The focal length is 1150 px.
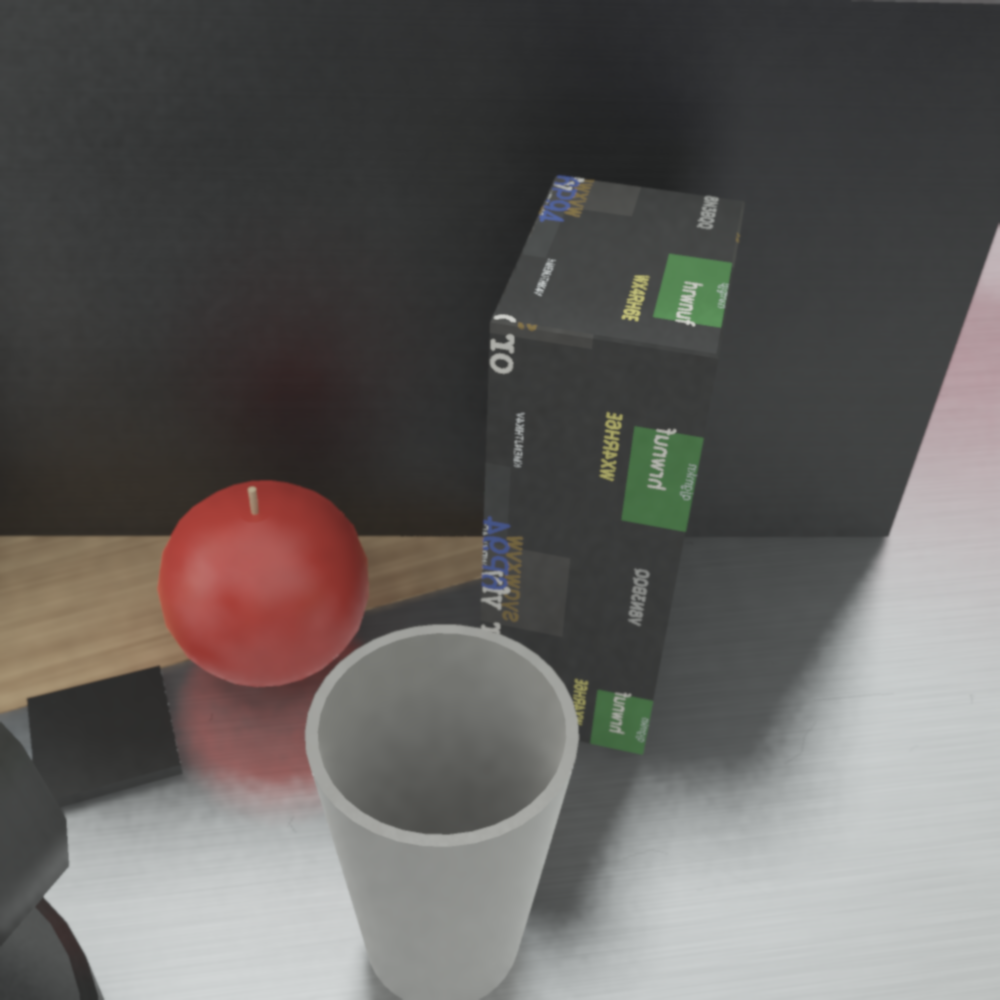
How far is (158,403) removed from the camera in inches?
17.04

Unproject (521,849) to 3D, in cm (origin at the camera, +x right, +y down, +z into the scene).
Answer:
(0.5, 8.4, 27.6)

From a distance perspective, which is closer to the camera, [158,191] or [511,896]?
[511,896]

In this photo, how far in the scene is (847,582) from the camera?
0.47 meters

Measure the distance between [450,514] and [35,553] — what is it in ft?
0.56

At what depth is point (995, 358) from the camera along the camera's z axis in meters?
0.60

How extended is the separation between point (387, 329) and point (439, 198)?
0.06 metres

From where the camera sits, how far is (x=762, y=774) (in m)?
0.40

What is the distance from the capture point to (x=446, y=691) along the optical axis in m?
0.32

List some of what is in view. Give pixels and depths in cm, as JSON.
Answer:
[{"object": "box", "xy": [601, 435], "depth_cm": 31.7}, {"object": "cup", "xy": [442, 771], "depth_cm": 34.0}]

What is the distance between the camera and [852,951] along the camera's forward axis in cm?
35.3

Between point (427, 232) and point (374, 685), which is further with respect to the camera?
point (427, 232)

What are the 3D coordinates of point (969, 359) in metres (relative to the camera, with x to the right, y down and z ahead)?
(0.243, -0.073, 0.598)

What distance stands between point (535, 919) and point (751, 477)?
20.0cm

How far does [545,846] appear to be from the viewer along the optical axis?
11.56 inches

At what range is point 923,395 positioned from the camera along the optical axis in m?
0.44

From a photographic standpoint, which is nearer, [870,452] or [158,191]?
[158,191]
